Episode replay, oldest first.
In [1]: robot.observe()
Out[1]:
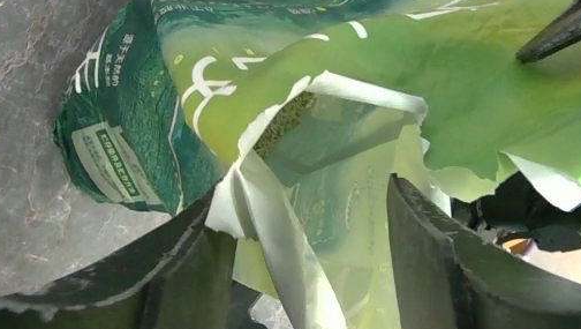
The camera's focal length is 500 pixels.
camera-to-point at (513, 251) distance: 542mm
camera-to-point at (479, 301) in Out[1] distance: 67mm
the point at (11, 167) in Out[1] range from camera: 281mm
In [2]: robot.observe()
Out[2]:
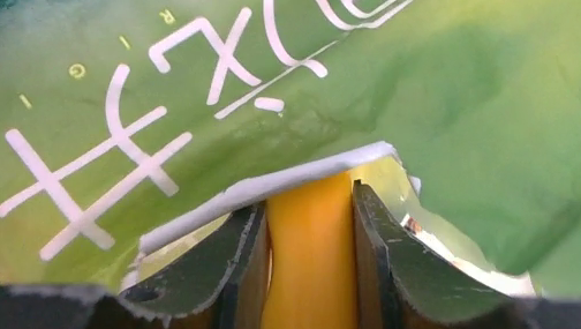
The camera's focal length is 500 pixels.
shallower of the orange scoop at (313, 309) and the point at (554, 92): the orange scoop at (313, 309)
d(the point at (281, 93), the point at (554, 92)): 75mm
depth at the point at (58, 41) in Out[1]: 287mm
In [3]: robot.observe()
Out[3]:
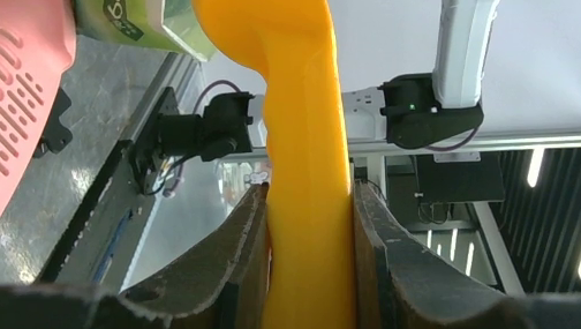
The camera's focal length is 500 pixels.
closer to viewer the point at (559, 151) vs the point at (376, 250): the point at (376, 250)
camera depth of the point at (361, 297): 104mm
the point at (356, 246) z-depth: 111mm
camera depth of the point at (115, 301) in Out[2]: 40mm
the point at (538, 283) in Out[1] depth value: 73mm
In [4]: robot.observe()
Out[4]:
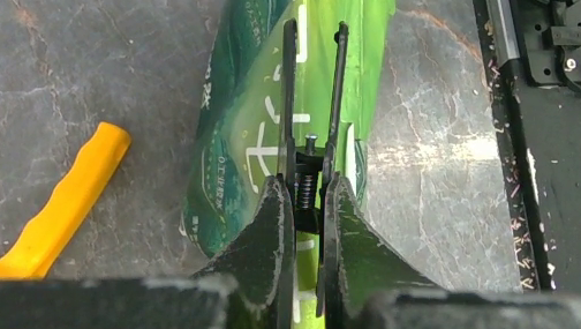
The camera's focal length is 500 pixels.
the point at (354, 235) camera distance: 99mm
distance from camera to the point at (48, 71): 387mm
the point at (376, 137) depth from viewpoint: 393mm
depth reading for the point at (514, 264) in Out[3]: 4394mm
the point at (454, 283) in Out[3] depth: 75mm
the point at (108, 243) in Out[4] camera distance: 370mm
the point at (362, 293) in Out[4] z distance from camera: 71mm
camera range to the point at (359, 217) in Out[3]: 110mm
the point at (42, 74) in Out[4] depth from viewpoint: 386mm
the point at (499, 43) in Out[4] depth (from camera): 413mm
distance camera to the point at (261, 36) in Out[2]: 138mm
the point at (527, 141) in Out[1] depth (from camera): 137mm
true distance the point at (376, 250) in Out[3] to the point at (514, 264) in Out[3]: 4819mm
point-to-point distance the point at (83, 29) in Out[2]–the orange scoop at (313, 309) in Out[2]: 98mm
